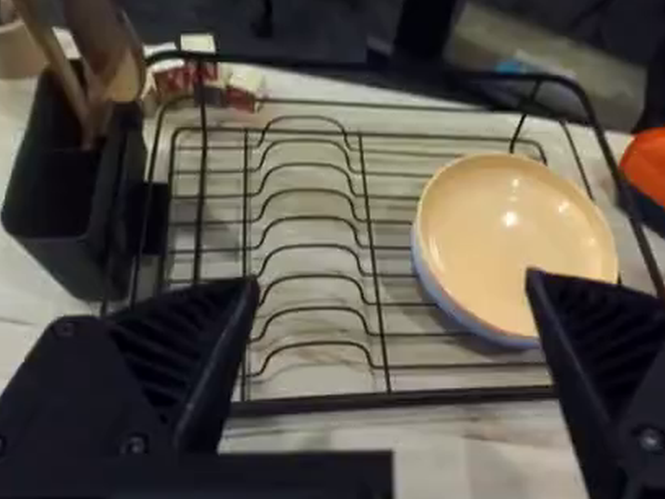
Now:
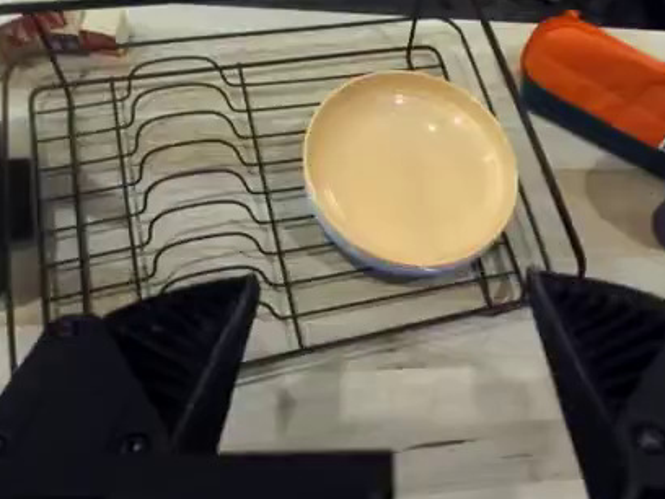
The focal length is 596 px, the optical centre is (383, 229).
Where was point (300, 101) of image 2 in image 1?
[411, 172]
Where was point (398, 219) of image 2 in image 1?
[498, 289]
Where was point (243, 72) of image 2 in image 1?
[362, 140]
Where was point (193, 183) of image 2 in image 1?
[308, 227]
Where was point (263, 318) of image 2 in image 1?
[356, 367]
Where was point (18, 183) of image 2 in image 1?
[156, 203]
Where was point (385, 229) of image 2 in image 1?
[485, 296]
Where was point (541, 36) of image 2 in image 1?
[642, 143]
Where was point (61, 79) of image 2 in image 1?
[202, 122]
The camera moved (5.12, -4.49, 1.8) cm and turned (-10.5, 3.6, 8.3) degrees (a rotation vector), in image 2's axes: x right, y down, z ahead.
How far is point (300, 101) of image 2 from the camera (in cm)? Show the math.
Same point in image 1: (411, 172)
Lens distortion: small
Corrected for the turn = (411, 172) rotated by (10.5, -3.6, -8.3) degrees = (357, 58)
Disparity in x = 357 - 300 = 57 px
Pixels from centre = 357 - 383 = -26 px
Depth = (focal length * move right - pixels from centre * move ahead) / disparity = (596 * 5.12 - (-26) * 1.8) / 57 = (3051.52 - (-46.8)) / 57 = 3098.32 / 57 = 54.4 cm
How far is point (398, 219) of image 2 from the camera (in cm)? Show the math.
Same point in image 1: (498, 289)
Lens distortion: small
Corrected for the turn = (498, 289) rotated by (10.5, -3.6, -8.3) degrees = (459, 165)
Disparity in x = 459 - 398 = 61 px
Pixels from centre = 459 - 383 = 76 px
Depth = (focal length * move right - pixels from centre * move ahead) / disparity = (596 * 5.12 - 76 * 1.8) / 61 = (3051.52 - 136.8) / 61 = 2914.72 / 61 = 47.8 cm
